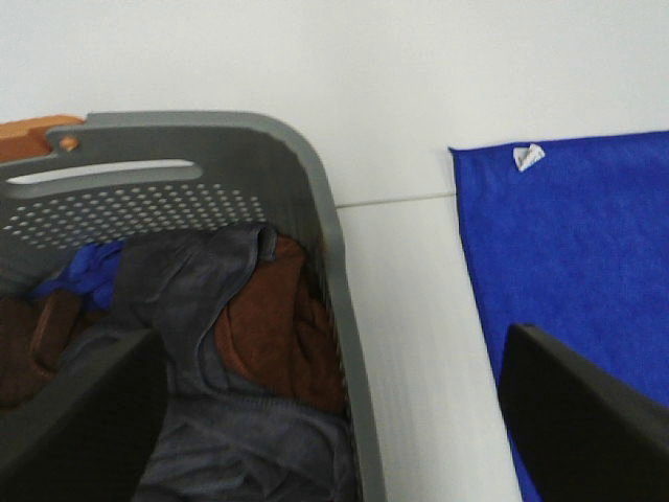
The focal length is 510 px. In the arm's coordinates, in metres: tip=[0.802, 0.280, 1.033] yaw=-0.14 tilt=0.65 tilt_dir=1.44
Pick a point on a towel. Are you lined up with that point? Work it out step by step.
Towel: pixel (585, 240)
Where the gripper would land if lowered vertically: (326, 374)
Gap right in the image ≈ 0.217 m
Gap up in the image ≈ 0.111 m
Image right, in the arm's axes = (cos(yaw), sin(yaw)) = (cos(-0.14), sin(-0.14)) = (0.990, -0.140)
Image up, in the arm's axes = (-sin(yaw), cos(yaw)) = (0.140, 0.990)
Move = gap right * image right + gap up * image up = 0.217 * (0.990, -0.140) + 0.111 * (0.140, 0.990) = (0.230, 0.080) m
New position = tip + move = (0.802, 0.280) + (0.230, 0.080) = (1.032, 0.360) m
Length of the move = sqrt(0.230^2 + 0.080^2) = 0.244 m
Lined up (within 0.02 m)? 0.244 >= 0.02, so no
